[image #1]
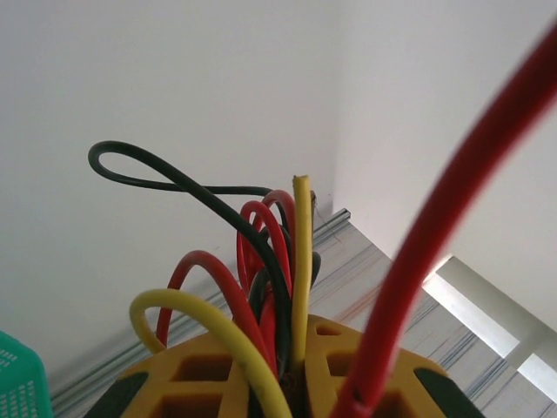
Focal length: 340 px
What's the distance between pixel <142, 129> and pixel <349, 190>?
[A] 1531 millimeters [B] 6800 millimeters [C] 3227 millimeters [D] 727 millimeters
[D] 727 millimeters
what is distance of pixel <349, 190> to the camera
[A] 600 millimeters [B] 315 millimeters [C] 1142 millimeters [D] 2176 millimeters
[C] 1142 millimeters
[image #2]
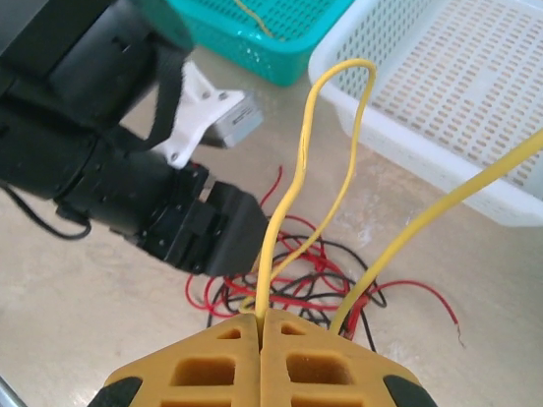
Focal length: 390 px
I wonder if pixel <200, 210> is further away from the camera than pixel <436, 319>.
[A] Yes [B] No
[B] No
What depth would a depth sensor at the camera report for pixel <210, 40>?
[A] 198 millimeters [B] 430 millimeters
[B] 430 millimeters
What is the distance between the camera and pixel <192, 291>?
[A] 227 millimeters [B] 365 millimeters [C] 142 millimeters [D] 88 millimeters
[B] 365 millimeters
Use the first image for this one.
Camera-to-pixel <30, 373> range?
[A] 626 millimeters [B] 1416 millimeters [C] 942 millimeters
[A] 626 millimeters
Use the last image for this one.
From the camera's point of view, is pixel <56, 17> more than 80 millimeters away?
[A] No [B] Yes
[B] Yes
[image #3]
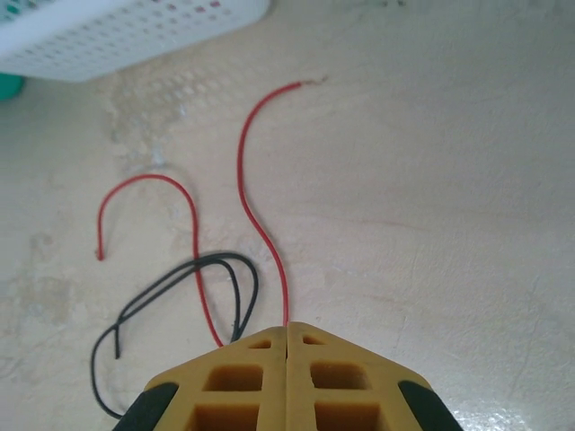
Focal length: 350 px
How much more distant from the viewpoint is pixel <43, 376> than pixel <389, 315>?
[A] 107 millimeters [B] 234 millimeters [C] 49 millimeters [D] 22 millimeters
[A] 107 millimeters
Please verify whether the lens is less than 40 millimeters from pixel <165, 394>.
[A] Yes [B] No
[B] No
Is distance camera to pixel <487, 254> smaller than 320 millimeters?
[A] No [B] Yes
[B] Yes
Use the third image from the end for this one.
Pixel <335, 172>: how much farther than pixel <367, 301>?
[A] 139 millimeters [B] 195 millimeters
[A] 139 millimeters
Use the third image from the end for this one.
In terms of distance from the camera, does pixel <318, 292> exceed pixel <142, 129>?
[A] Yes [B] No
[A] Yes
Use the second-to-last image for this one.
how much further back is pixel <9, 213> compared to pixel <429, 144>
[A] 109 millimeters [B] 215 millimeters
[A] 109 millimeters
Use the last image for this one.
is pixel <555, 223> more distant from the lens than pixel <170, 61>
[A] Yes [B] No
[B] No
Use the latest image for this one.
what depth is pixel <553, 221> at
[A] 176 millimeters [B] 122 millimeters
[A] 176 millimeters
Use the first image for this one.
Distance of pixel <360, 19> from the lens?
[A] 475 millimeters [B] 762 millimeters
[B] 762 millimeters
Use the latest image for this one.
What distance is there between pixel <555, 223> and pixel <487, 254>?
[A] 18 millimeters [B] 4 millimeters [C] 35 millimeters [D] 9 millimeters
[C] 35 millimeters
